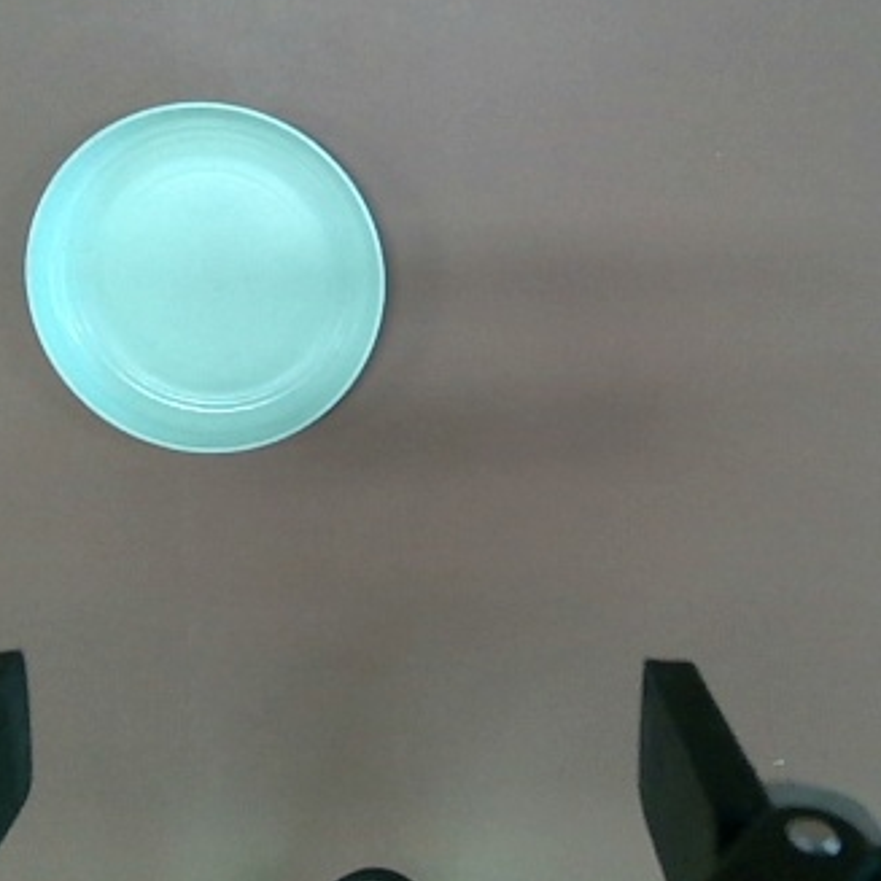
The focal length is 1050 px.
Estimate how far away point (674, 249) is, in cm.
60.2
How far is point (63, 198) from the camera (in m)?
0.57
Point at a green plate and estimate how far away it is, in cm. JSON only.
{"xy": [208, 278], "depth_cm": 60.1}
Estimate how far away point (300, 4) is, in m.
0.57
